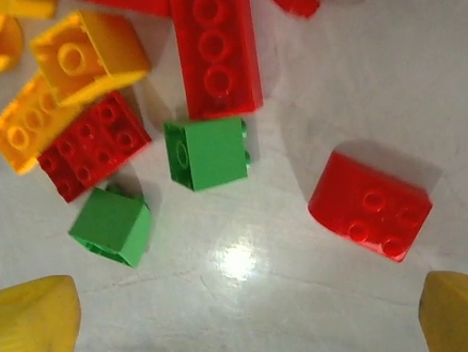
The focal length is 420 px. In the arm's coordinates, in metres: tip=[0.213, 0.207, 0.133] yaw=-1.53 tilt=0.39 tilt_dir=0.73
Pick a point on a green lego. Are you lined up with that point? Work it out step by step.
Green lego: pixel (207, 153)
Where the gripper would land: (309, 171)
Offset right in the image ≈ -0.045 m
Offset up in the image ≈ 0.012 m
Image right, in the arm's axes = (cos(yaw), sin(yaw)) = (cos(-1.53), sin(-1.53)) = (0.041, -0.999)
Image up, in the arm's axes = (-sin(yaw), cos(yaw)) = (0.999, 0.041)
Move = offset right × image right + offset up × image up = -0.045 × (0.041, -0.999) + 0.012 × (0.999, 0.041) = (0.010, 0.045) m
Goal = tip + move = (0.213, 0.207) + (0.010, 0.045) = (0.223, 0.252) m
Length of the move = √(0.010² + 0.045²) = 0.046 m
Lined up (within 0.02 m)? 0.046 ≥ 0.02, so no
